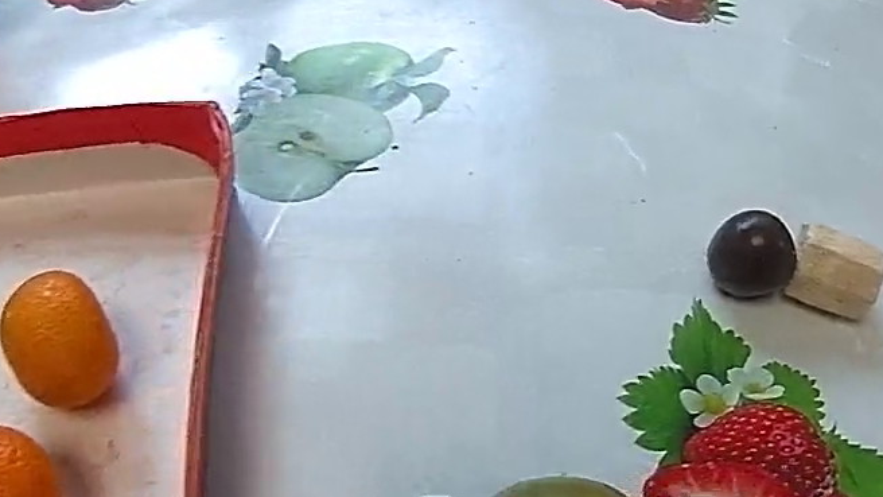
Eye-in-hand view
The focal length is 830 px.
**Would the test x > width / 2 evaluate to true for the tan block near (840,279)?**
yes

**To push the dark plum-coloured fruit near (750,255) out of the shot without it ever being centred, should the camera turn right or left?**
left

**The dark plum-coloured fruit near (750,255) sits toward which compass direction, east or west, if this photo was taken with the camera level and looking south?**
west

